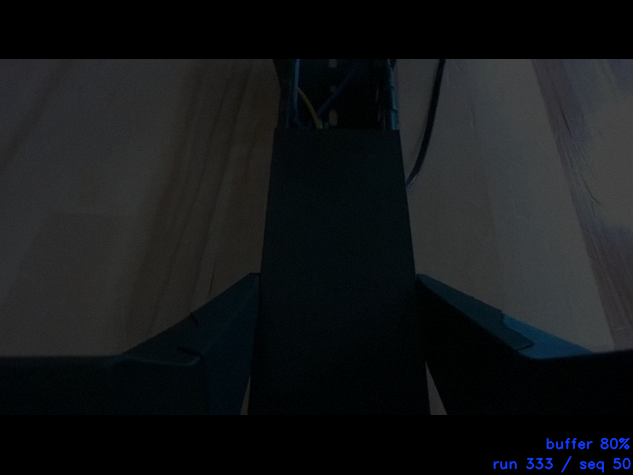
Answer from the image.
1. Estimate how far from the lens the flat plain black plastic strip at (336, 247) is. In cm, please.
9.6 centimetres
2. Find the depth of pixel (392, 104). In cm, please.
12.3 centimetres
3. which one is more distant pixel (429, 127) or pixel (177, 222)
Pixel (429, 127)
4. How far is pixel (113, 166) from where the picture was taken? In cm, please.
15.7 centimetres
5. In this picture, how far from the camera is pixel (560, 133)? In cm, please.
17.3 centimetres
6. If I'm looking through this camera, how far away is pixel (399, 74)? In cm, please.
18.7 centimetres
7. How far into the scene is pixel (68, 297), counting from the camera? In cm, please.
12.9 centimetres
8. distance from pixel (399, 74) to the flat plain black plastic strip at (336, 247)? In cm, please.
14.2 centimetres
